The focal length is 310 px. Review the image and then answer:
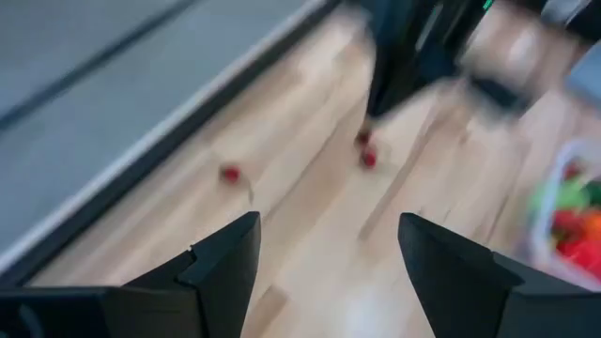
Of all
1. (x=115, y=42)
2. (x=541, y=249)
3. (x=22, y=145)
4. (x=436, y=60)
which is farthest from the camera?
(x=115, y=42)

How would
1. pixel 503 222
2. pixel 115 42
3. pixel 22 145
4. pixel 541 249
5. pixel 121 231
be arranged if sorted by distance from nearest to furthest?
pixel 541 249
pixel 121 231
pixel 503 222
pixel 22 145
pixel 115 42

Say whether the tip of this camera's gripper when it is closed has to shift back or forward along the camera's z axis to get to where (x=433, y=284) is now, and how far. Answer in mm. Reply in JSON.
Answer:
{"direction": "back", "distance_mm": 27}

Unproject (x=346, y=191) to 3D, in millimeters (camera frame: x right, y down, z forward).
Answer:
(53, 23, 368)

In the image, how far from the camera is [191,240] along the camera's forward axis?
0.33m

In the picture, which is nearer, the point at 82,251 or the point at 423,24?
the point at 423,24

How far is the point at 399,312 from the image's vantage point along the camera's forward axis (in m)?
0.32

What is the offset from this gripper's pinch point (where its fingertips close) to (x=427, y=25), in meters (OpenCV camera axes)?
(0.071, -0.114, 0.087)

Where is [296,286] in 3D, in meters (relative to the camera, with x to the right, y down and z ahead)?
(-0.007, 0.119, 0.316)

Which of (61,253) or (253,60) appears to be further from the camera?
(253,60)

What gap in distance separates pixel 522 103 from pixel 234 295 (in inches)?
8.45

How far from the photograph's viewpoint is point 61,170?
1.20 metres

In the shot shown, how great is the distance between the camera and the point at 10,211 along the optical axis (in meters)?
1.12

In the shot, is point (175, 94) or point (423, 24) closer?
point (423, 24)

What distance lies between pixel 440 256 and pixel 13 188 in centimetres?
157.4

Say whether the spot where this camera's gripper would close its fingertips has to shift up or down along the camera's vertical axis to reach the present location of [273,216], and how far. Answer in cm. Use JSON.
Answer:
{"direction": "down", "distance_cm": 3.1}

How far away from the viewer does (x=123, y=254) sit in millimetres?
313

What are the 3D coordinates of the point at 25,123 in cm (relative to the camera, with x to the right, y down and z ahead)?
(-118.1, -20.8, 128.1)

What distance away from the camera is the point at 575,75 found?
48.1cm

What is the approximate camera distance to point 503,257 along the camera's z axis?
7.1cm

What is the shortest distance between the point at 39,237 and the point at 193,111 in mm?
205

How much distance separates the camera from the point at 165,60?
1.50m

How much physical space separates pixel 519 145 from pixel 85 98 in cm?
162.0

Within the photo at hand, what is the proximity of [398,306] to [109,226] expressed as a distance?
0.32 meters

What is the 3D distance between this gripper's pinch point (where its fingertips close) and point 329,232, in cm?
24.0

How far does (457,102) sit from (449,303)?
44.1 centimetres

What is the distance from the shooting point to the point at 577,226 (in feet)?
1.03
